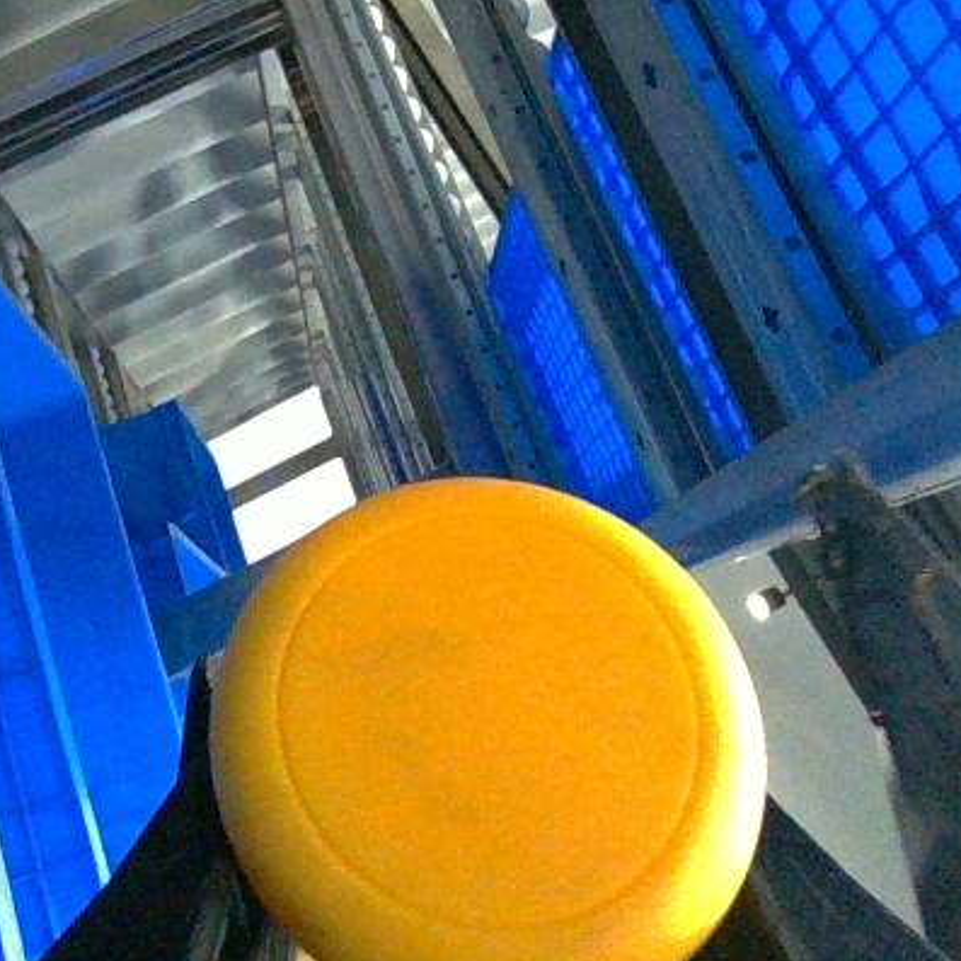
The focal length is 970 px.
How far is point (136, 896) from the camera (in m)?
0.064
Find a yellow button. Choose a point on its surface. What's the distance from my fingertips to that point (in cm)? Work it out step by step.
Where the fingertips would meet: pixel (426, 676), depth ≈ 10.2 cm
Yellow button: pixel (487, 746), depth ≈ 6.4 cm
Ahead = object depth - fingertip depth = 6.4 - 10.2 = -3.8 cm
Right of the fingertips ≈ 0.1 cm
Down from the fingertips ≈ -0.3 cm
Straight-line distance = √(ahead² + right² + down²) = √((-3.8)² + 0.1² + (-0.3)²) = 3.8 cm
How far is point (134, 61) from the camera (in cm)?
111.7
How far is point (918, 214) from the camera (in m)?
0.312
